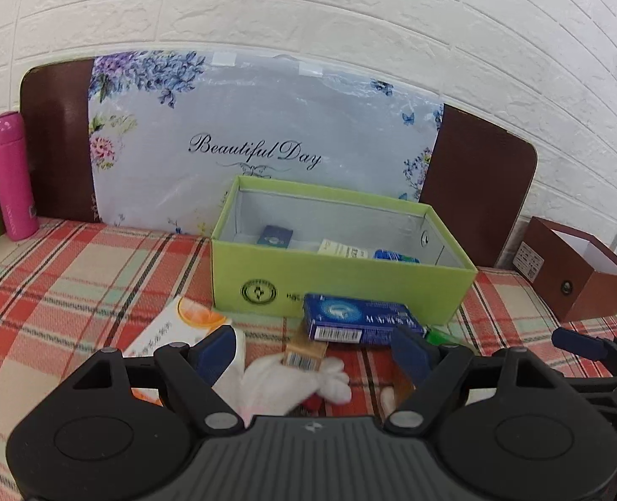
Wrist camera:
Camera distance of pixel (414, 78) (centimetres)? around 36.3 centimetres
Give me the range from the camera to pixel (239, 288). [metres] around 0.299 metres
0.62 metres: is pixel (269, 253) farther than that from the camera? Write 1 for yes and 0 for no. 0
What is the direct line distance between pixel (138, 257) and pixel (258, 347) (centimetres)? around 20.3 centimetres
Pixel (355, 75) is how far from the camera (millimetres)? around 345 millimetres
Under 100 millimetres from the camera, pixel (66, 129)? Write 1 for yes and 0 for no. 0
